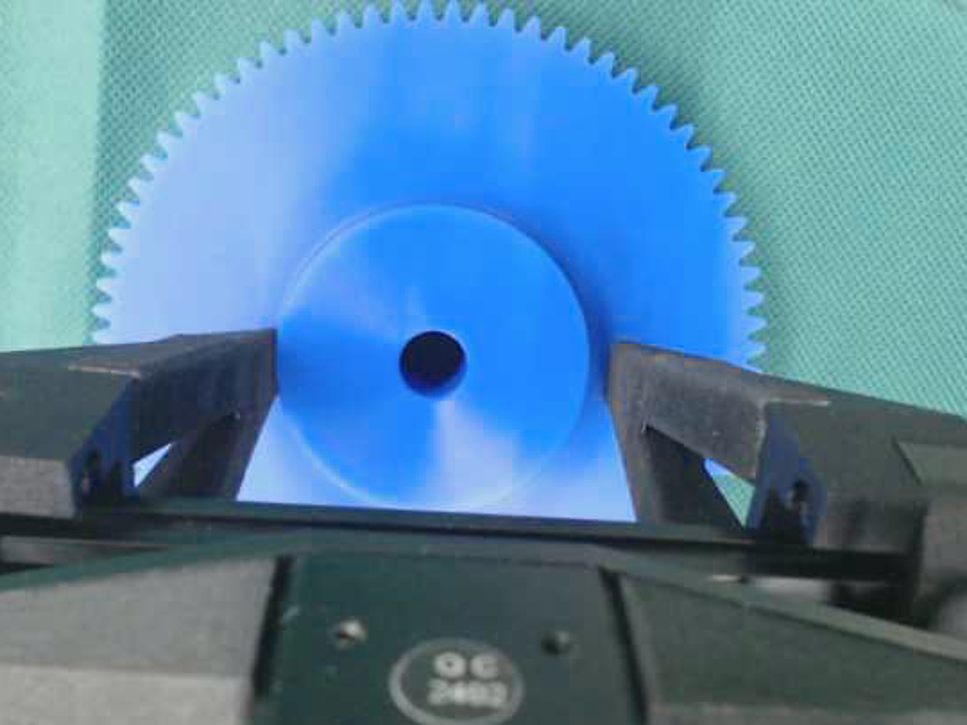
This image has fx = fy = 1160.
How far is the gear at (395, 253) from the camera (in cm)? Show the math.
Physical span ≈ 10.9 cm
Edges: (113, 239), (755, 272)
Span in pixels = √((755 - 113)² + (272 - 239)²) = 643 px
Distance from the camera = focal length · physical span / span in pixels = 1160 · 10.9 / 643 = 19.7 cm
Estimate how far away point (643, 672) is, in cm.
8.8
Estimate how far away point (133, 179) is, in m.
0.196
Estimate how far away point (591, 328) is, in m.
0.200
